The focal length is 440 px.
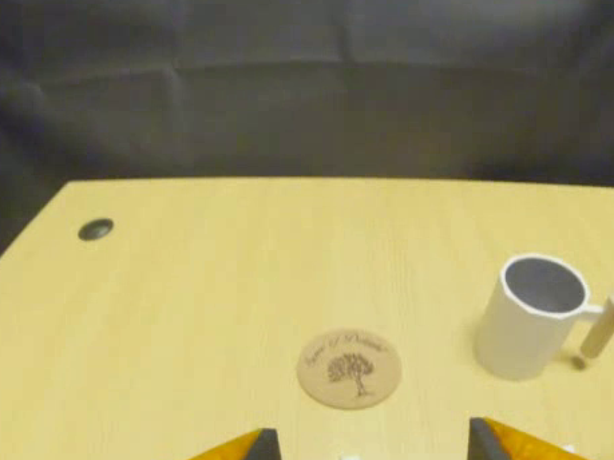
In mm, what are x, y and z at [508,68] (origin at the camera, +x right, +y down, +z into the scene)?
(357, -337, 654)

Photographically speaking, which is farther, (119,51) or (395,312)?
(119,51)

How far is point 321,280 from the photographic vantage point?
0.467 m

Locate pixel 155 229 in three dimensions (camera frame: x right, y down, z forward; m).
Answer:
(-0.211, -0.001, 0.563)

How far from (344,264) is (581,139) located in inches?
23.67

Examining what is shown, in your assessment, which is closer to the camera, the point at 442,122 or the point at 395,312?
the point at 395,312

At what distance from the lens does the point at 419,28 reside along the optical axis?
640mm

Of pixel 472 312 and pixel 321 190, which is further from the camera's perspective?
pixel 321 190

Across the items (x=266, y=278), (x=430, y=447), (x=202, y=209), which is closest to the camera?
(x=430, y=447)

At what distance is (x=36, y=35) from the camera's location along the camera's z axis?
66.6 cm

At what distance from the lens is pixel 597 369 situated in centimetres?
32.4

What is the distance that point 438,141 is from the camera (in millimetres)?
740

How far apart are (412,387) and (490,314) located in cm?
10.0

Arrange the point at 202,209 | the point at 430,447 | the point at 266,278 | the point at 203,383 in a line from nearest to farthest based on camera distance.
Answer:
1. the point at 430,447
2. the point at 203,383
3. the point at 266,278
4. the point at 202,209

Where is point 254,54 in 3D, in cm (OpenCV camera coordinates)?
(-10.1, -35.1, 68.9)

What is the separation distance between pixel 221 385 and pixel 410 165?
58.3cm

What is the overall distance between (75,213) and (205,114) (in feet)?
1.018

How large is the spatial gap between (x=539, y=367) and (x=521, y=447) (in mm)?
269

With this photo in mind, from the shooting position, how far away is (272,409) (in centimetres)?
32.5

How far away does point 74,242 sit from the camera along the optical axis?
54.1 cm

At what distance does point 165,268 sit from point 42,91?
604 mm

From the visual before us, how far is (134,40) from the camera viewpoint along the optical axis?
679mm

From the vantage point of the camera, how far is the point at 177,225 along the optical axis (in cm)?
57.2
